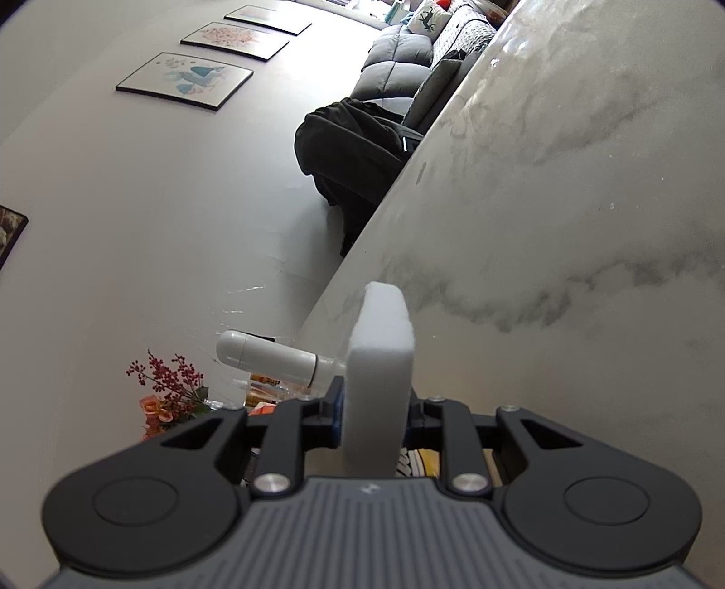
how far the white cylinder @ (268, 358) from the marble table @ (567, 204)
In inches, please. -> About 21.0 inches.
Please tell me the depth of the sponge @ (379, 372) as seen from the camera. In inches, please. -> About 3.4 inches.
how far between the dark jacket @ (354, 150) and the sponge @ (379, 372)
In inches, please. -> About 39.5 inches.
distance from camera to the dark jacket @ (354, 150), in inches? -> About 37.9 inches.
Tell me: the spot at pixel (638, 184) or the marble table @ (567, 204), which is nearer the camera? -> The spot at pixel (638, 184).
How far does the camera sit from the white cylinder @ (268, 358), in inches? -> About 22.5 inches.
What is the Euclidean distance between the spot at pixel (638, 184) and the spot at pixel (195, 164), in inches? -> About 60.4 inches.
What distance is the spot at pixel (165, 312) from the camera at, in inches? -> About 37.7 inches.
